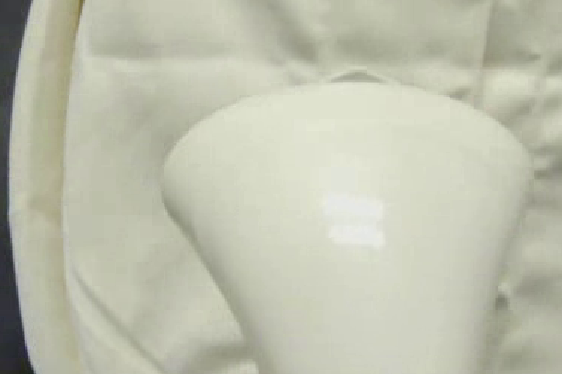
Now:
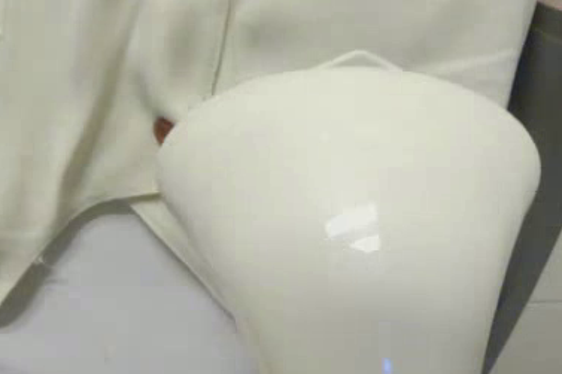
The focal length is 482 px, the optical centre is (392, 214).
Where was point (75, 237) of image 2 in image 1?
out of view
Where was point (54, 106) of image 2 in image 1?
hidden
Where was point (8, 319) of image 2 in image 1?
out of view
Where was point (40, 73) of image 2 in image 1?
hidden
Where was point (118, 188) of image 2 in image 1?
out of view
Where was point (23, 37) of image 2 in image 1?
hidden
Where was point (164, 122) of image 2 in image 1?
out of view
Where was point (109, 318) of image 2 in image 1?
out of view
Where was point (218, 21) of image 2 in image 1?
[515, 327]
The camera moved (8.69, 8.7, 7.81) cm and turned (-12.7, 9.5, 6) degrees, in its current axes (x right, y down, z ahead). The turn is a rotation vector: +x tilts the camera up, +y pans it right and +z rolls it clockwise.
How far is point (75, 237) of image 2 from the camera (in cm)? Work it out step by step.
In image 1: out of view, so can't triangulate
Depth by eye ~ 18.2 cm
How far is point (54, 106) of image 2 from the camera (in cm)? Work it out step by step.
In image 1: hidden, so can't triangulate
Depth by eye ~ 14.9 cm
